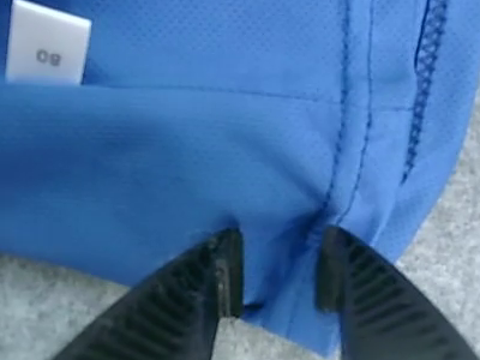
Prompt: Judging by the image, how wide do you think the small white label @ [48, 42] is in cm?
Response: 1.6 centimetres

Prompt: Tell me the distance between the camera and the small white label @ [48, 42].
[A] 21.1 centimetres
[B] 11.4 centimetres
Response: B

